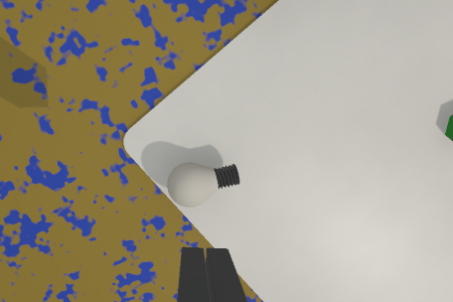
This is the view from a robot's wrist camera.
The TCP, moving up or down in the tool frame to center on the bulb at pixel [199, 182], needs to go 0.4 inches up.
Depth aside, aligning with the spot at [415, 293] needs a move of 5.9 inches right and 3.0 inches down.
Along where the gripper points, the separation between its tips and the spot at [415, 293] is 3.8 inches.
